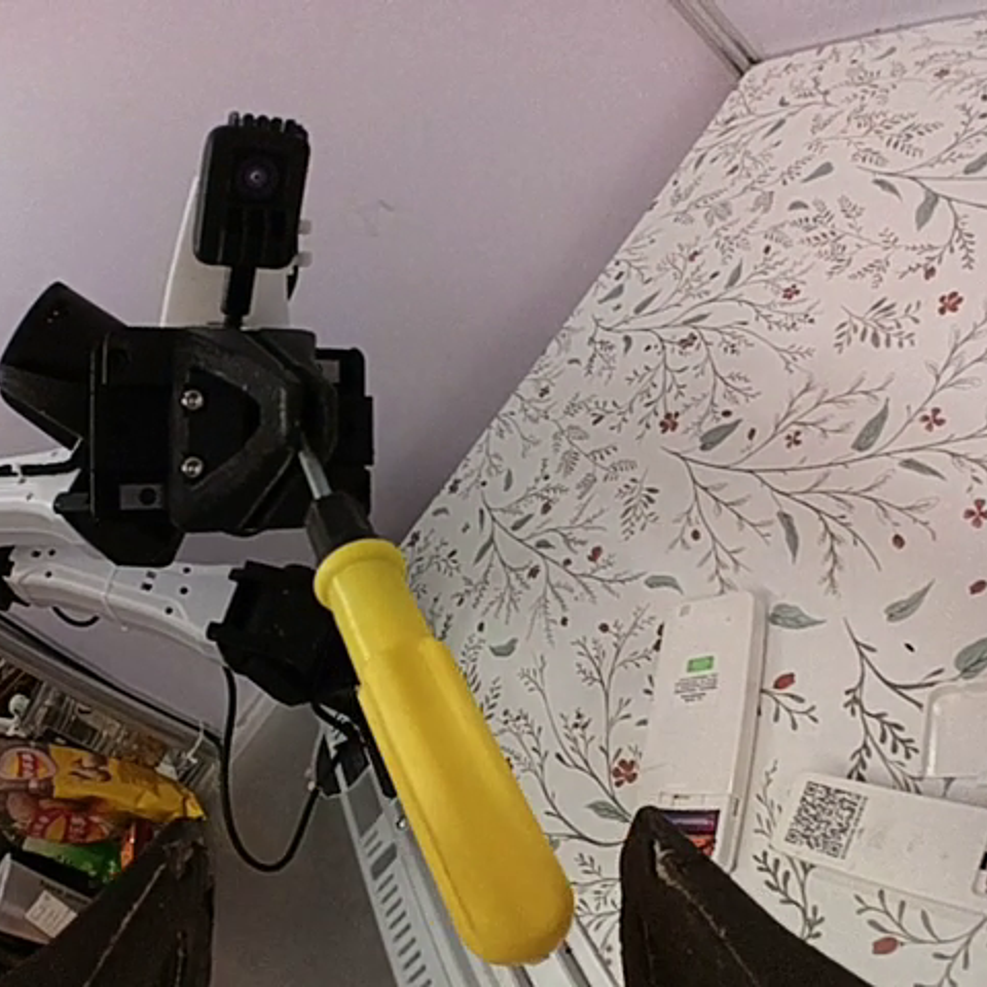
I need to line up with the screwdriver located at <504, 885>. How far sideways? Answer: Around 13 mm to the right.
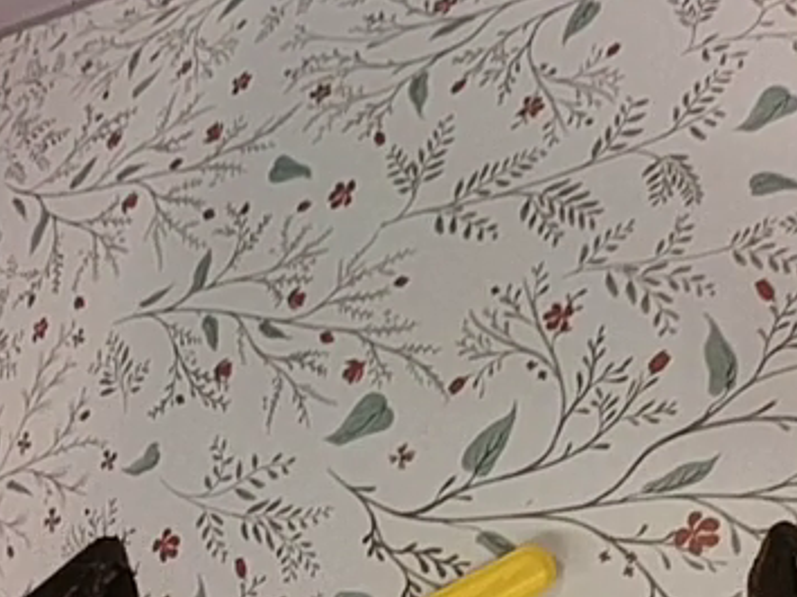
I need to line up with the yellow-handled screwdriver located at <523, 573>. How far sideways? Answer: Around 31 mm to the right.
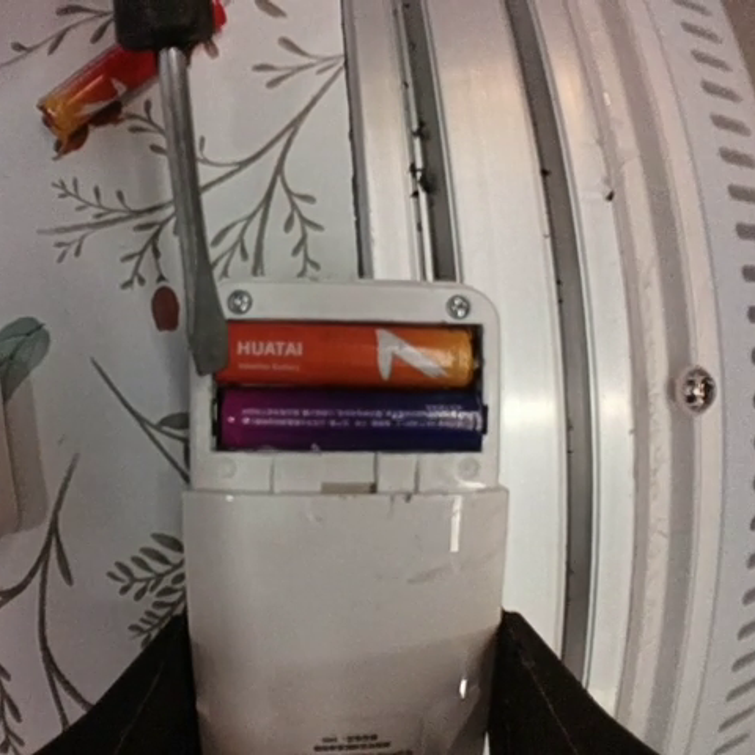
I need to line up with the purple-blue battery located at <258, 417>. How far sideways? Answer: Around 14 mm to the left.
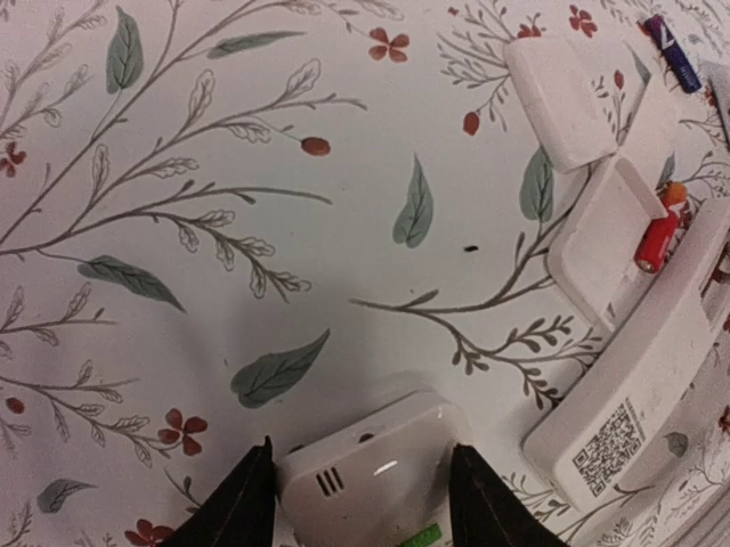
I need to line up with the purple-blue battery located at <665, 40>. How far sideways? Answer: Around 148 mm to the right.
